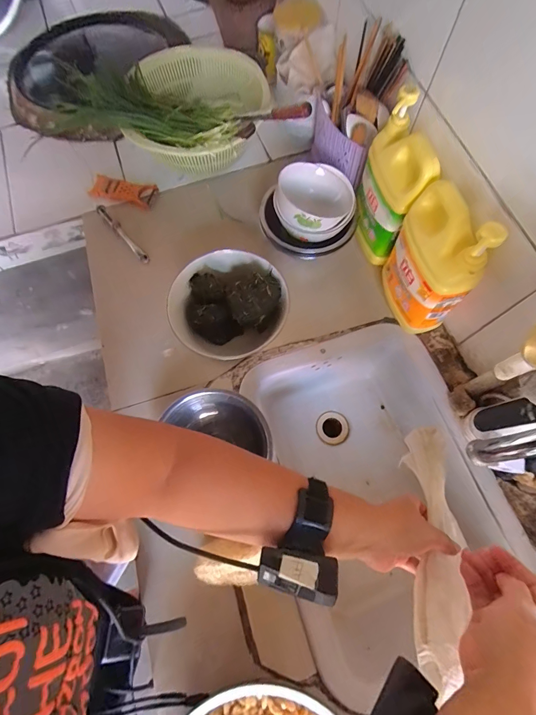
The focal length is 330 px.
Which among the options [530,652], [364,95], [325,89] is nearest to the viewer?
[530,652]

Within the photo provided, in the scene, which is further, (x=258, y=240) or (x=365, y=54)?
(x=258, y=240)

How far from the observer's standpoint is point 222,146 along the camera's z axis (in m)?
0.616

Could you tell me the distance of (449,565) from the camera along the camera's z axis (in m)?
0.364

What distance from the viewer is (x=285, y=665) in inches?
17.25

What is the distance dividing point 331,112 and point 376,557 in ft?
2.305

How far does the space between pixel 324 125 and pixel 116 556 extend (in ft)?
2.530

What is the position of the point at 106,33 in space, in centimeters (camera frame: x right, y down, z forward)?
(-51.0, -102.1, 104.1)

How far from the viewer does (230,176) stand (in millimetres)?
740

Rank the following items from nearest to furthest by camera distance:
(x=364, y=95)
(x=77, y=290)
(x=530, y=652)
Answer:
(x=530, y=652) → (x=364, y=95) → (x=77, y=290)

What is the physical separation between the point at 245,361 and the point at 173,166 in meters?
0.434

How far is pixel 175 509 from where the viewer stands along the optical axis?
294 mm

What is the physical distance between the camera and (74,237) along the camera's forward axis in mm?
740

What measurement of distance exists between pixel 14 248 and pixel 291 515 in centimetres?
81.4

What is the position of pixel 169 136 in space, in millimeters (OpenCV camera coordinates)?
(-193, -432, 645)

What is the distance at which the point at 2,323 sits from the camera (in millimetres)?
1035

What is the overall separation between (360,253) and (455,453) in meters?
0.388

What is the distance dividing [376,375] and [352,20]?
0.681 metres

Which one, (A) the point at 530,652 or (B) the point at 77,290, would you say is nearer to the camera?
(A) the point at 530,652

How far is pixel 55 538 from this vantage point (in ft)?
0.759

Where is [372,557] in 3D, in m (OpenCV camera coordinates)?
(0.104, 0.199, 0.329)

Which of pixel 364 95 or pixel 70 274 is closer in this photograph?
pixel 364 95

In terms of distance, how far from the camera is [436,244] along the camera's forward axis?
0.447 meters
